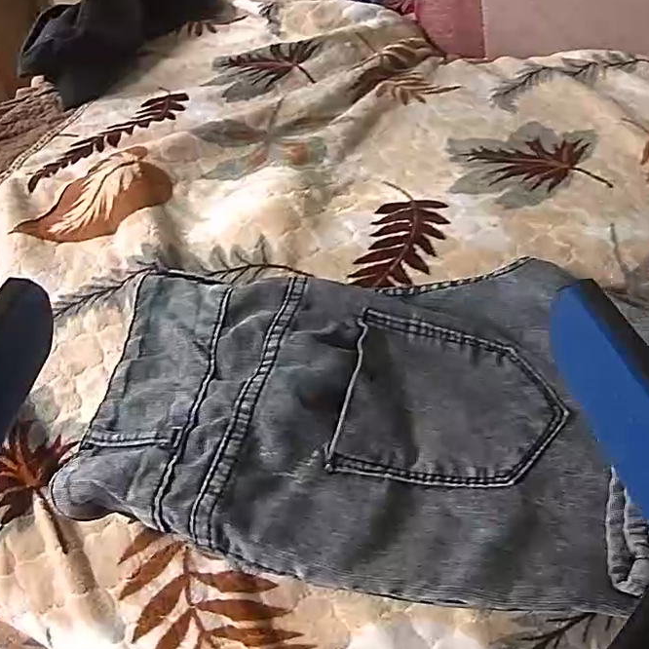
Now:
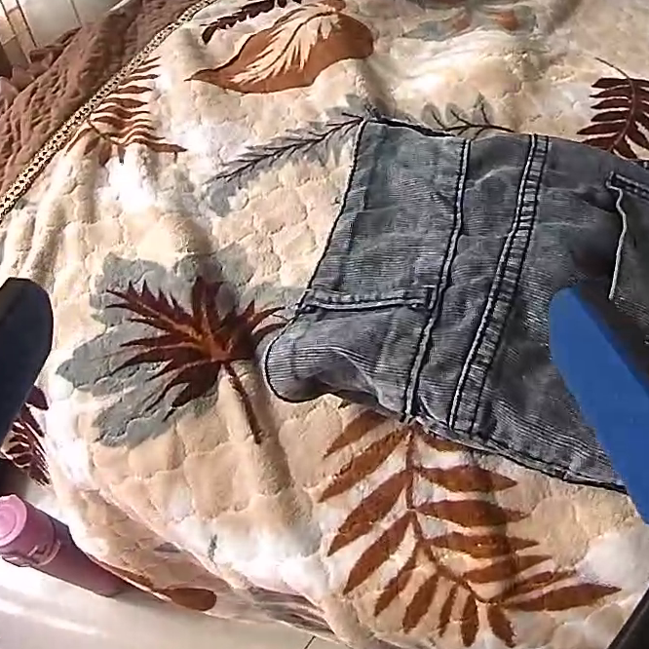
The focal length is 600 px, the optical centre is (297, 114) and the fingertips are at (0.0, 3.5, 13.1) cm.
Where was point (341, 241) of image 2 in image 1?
[118, 385]
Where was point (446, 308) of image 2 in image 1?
[190, 446]
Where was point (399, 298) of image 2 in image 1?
[151, 438]
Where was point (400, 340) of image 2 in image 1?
[148, 474]
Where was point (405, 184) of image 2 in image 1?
[171, 334]
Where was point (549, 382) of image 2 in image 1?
[278, 505]
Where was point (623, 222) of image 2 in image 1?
[359, 359]
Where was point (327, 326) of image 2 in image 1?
[94, 462]
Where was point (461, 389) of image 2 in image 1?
[195, 514]
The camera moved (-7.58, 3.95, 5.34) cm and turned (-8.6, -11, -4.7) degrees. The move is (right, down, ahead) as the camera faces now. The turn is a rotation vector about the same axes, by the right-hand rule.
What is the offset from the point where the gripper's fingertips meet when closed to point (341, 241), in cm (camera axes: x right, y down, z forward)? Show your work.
Match in image 1: (118, 385)
Lens distortion: too large to triangulate
Depth by eye ≈ 30.4 cm
Right of the camera = (x - centre x) × depth / focal length = (341 - 297) × 30.4 / 600 = 2.2 cm
Down from the camera = (y - centre y) × depth / focal length = (241 - 114) × 30.4 / 600 = 6.4 cm
From the fingertips = (right, down, depth) - fingertips = (2.2, 6.4, 30.4) - (0.0, 3.5, 13.1) = (2.2, 2.9, 17.3) cm
Would closing now pinch that exact spot? no
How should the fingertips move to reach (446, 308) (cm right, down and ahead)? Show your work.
Match in image 1: (190, 446)
Lens distortion: too large to triangulate
Depth by eye ≈ 24.0 cm
Right of the camera ≈ 6.4 cm
Down from the camera ≈ 8.2 cm
From the fingertips = (right, down, depth) - fingertips = (6.4, 8.2, 24.0) - (0.0, 3.5, 13.1) = (6.4, 4.7, 10.9) cm
Would closing now pinch that exact spot? no
